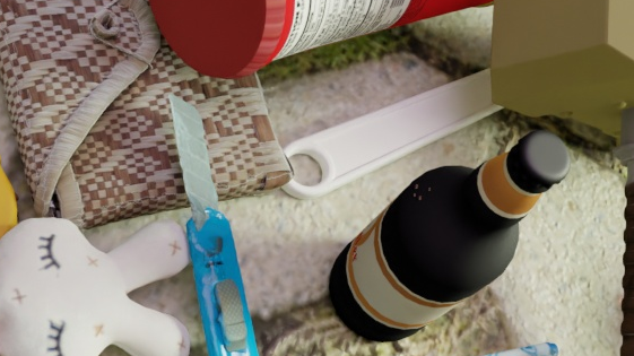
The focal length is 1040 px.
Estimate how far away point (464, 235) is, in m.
0.452
